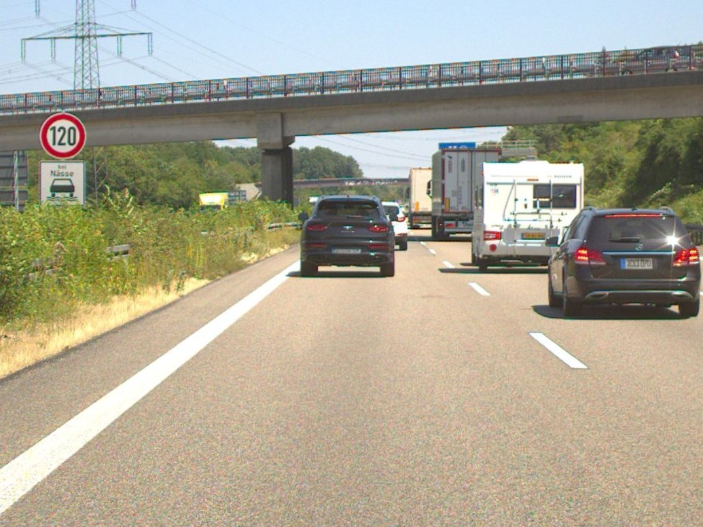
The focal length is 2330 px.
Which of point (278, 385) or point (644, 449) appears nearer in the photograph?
point (644, 449)

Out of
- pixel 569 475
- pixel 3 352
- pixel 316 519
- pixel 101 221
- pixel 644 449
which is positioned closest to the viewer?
pixel 316 519

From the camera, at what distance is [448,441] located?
14.9 m

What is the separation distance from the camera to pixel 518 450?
14.4 metres

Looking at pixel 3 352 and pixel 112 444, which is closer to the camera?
pixel 112 444

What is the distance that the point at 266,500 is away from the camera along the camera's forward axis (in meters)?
11.7

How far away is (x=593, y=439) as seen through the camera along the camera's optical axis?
15037mm

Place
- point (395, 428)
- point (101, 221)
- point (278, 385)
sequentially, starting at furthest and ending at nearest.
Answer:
point (101, 221), point (278, 385), point (395, 428)

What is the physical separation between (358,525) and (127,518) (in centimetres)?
116

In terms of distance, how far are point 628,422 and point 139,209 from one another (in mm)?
29790

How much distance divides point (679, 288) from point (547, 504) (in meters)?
17.9

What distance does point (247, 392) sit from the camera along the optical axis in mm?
18793

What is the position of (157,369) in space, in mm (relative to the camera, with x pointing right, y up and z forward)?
(-1751, -946, 21040)

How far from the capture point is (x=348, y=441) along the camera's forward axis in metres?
14.9

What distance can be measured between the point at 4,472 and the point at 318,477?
5.84 feet

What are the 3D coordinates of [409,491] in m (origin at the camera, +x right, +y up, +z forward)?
(0.31, -1.20, 12.40)

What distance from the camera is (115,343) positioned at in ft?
81.6

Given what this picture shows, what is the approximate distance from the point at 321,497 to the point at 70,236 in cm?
2281

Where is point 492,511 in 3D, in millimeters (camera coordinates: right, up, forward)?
(702, -1223, 11581)

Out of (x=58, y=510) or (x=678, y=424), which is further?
(x=678, y=424)

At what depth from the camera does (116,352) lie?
925 inches

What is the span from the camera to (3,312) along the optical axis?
85.1 ft

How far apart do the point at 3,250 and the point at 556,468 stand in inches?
592
